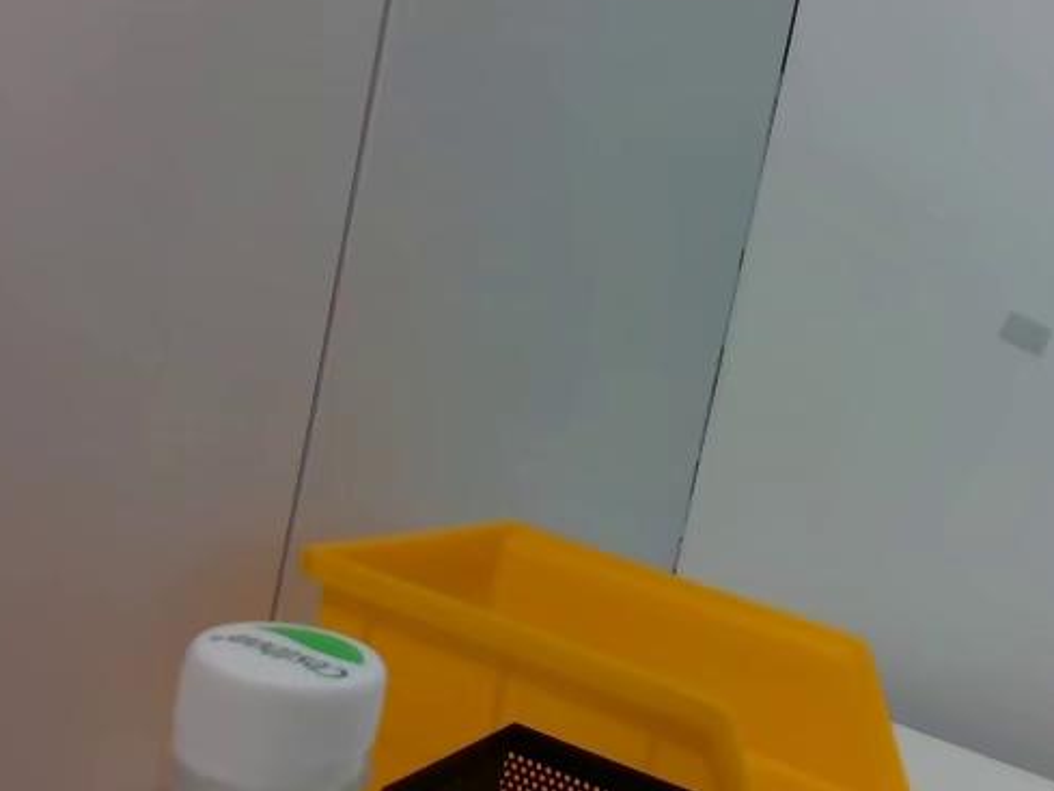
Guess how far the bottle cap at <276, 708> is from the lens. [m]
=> approx. 0.20 meters
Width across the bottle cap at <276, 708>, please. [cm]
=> approx. 3 centimeters
